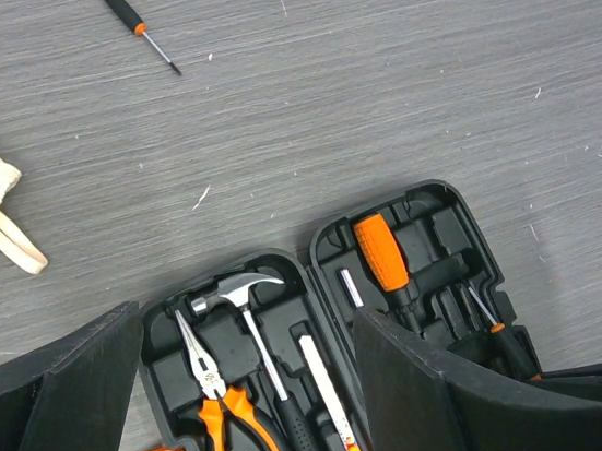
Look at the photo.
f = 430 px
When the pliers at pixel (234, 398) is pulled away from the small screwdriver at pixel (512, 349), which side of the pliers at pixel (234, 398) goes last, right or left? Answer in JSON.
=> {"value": "right"}
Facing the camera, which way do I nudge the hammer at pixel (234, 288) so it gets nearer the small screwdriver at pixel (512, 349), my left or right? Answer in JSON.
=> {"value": "left"}
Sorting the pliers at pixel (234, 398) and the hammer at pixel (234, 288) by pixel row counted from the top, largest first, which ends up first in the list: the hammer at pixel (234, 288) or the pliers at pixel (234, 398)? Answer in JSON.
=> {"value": "the pliers"}
